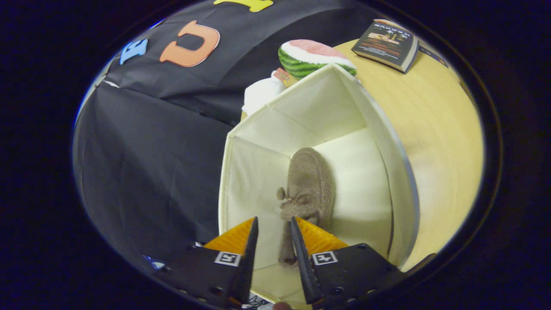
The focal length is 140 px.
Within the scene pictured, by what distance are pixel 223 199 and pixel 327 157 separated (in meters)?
0.19

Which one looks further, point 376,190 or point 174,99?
point 174,99

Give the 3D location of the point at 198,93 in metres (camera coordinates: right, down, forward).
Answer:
(-0.483, -0.431, 0.632)

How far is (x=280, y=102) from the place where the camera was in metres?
0.15

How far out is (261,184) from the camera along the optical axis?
0.21 meters

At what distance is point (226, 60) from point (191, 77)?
9.14 inches

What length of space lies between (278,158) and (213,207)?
0.74 m

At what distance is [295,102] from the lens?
0.489 feet

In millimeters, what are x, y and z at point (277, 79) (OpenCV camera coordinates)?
(-6, -254, 339)

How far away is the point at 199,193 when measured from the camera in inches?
27.86

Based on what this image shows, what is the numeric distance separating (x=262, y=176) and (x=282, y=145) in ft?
0.23

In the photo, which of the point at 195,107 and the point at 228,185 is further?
the point at 195,107

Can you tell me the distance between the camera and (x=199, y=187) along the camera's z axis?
0.72 meters

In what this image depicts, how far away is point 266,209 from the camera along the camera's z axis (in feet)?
0.65

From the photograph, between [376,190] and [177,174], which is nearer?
[376,190]

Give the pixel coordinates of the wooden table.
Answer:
(443,129)

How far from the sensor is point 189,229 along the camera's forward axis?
0.60m

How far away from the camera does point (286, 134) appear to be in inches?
8.36
